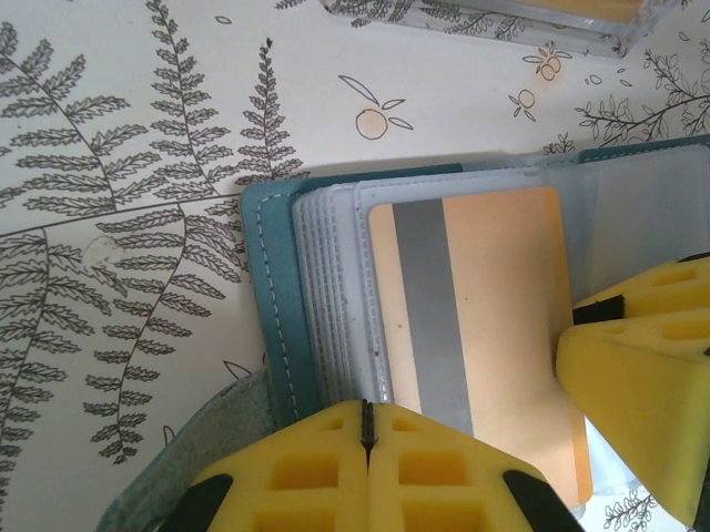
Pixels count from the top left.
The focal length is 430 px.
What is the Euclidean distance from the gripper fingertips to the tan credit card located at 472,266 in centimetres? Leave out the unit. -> 4.4
